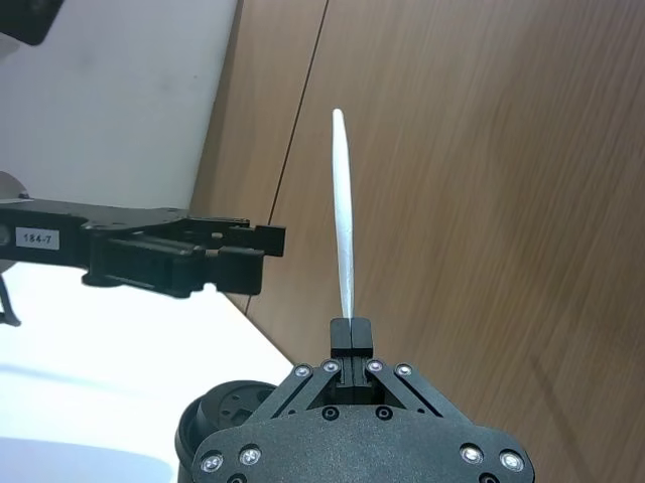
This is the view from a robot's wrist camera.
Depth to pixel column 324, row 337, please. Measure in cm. Its depth is about 50.8 centimeters.
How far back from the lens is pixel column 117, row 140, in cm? Roughly 77.6 centimeters from the viewpoint.
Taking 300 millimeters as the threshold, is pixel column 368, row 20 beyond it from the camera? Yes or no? yes
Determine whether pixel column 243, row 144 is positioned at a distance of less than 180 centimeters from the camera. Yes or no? yes
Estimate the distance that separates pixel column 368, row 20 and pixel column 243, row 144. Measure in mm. ~332 millimeters
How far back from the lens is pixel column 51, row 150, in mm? I'd say 723 millimeters.
